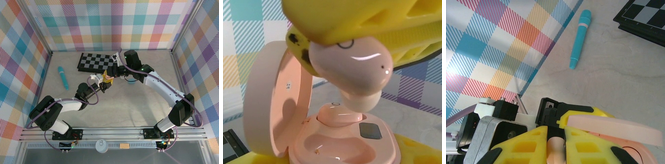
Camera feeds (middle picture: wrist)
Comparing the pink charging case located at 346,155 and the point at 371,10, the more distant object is the pink charging case located at 346,155.
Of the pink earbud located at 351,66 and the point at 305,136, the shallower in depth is the pink earbud located at 351,66.
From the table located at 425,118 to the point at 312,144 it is 579 millimeters.
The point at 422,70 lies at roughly 667 millimeters from the camera.
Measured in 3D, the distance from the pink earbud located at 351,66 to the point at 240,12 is 560 millimeters.
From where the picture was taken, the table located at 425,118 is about 566 millimeters away.
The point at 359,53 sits 42 millimeters from the camera.
